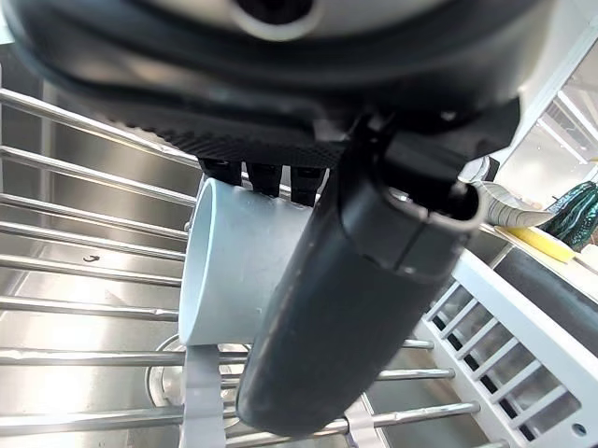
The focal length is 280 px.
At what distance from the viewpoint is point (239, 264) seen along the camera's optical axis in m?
0.111

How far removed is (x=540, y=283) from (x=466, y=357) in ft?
1.286

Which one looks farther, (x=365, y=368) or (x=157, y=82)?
(x=365, y=368)

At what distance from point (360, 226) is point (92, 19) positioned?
2.18 inches

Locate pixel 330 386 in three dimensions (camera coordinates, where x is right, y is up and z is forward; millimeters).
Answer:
(5, -45, 85)

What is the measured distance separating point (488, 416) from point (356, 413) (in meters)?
0.114

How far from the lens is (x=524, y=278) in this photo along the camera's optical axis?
532mm

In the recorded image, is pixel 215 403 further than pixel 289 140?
Yes

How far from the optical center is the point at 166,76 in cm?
5.2

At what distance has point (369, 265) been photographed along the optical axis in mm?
62

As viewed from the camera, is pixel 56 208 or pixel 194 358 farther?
pixel 56 208

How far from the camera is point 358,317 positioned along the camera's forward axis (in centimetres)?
7.1

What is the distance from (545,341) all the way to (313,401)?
7.76 inches

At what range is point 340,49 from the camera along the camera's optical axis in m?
0.045

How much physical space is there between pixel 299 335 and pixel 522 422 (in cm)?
22.0

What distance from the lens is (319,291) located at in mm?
70

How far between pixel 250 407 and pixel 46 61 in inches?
4.02

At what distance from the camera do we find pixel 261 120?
5.9 centimetres

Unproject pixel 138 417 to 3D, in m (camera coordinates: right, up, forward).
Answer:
(-0.067, -0.071, 0.109)

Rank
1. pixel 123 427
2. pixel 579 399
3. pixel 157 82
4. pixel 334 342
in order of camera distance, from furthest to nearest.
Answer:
pixel 579 399, pixel 123 427, pixel 334 342, pixel 157 82

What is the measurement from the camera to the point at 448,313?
0.882ft

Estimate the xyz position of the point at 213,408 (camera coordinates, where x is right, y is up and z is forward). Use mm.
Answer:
(-40, -70, 114)

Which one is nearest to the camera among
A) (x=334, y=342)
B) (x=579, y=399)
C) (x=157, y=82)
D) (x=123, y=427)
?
(x=157, y=82)
